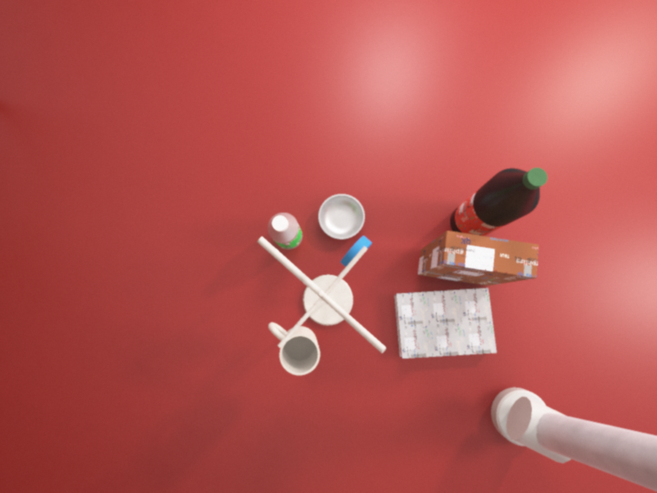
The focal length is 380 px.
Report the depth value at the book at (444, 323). 82.0 centimetres.
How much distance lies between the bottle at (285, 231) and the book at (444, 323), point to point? 39.3 centimetres.
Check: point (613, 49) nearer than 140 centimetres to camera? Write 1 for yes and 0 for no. 1
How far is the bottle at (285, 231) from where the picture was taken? 77.5 centimetres.
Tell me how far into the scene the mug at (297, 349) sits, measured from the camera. 71.3 centimetres.
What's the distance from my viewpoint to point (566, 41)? 95.5 centimetres.
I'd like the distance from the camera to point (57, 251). 90.4 centimetres.
